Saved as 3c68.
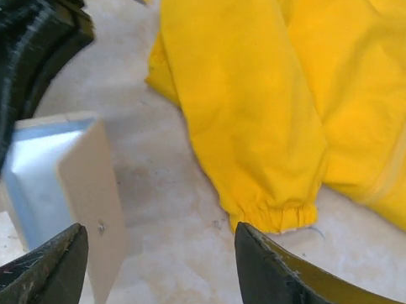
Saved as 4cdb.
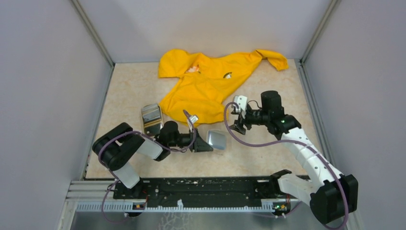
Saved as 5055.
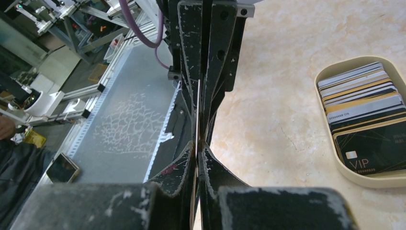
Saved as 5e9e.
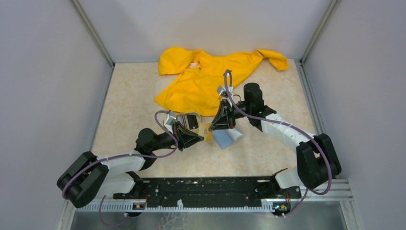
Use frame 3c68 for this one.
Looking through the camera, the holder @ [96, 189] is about 9.2 inches away.
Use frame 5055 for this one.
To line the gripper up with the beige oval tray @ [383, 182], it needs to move 8.0 inches right.
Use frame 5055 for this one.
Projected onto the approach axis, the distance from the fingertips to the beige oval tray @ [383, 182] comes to 0.4 inches.
